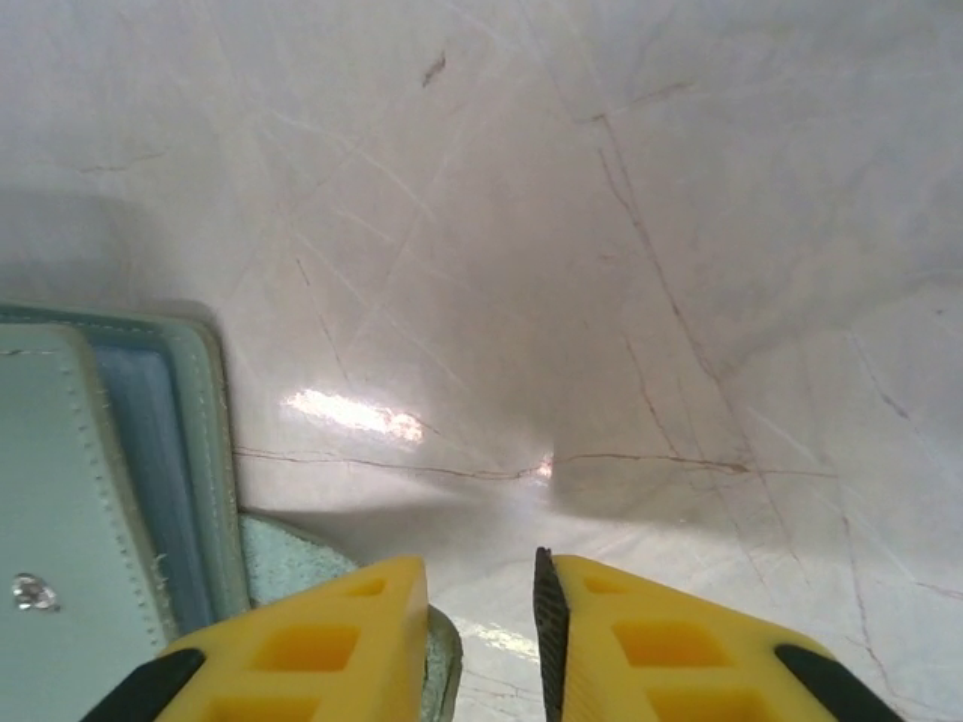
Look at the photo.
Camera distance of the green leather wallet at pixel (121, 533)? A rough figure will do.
0.10 m from the camera.
